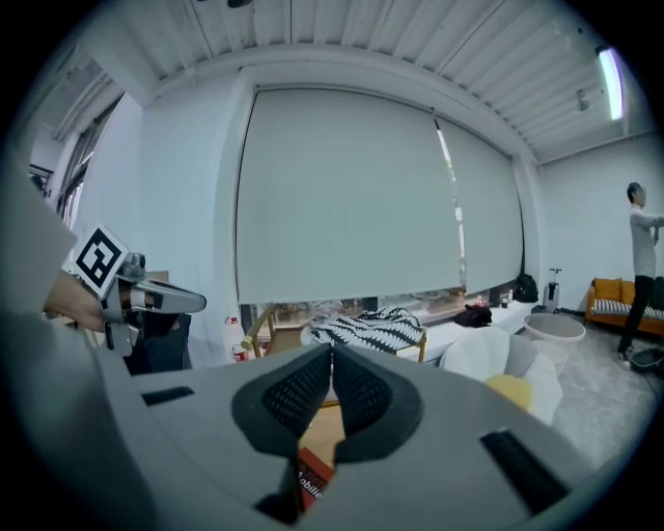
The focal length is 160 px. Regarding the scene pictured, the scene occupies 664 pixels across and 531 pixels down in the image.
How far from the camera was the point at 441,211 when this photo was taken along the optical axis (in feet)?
3.570

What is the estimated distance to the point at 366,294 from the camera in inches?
39.96

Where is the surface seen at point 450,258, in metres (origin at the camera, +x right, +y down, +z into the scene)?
(0.960, -0.071, 1.116)

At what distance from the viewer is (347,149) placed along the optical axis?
0.962 metres

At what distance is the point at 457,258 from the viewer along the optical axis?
44.38 inches

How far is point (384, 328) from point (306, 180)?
95.3 centimetres

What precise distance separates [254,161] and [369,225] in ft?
2.968

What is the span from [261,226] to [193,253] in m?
0.431

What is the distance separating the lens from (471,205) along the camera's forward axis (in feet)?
3.759

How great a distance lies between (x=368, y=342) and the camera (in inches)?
19.29

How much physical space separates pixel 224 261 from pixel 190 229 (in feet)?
0.902

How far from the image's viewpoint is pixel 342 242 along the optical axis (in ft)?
3.215

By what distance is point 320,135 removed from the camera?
930mm

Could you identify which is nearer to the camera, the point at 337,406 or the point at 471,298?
the point at 337,406

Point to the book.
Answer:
(311,482)

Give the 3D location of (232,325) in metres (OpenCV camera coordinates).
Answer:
(-0.575, 0.328, 0.766)

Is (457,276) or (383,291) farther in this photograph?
(457,276)

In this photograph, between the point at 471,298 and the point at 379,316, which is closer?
the point at 379,316
